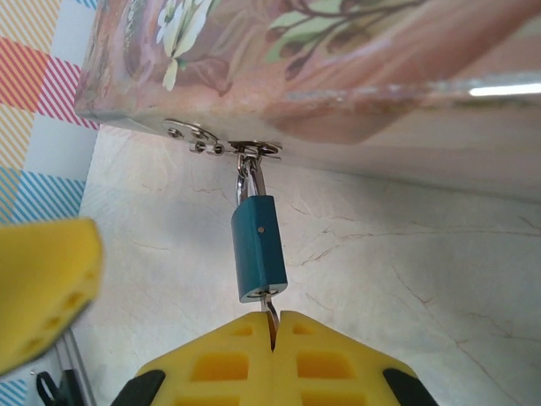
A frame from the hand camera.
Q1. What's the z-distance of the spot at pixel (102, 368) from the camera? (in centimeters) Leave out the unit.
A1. 33.0

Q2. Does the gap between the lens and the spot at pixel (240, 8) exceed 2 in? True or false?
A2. True

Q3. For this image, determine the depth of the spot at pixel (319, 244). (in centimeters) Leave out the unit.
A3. 15.3

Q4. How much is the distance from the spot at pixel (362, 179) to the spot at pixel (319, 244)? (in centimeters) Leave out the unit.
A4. 3.4

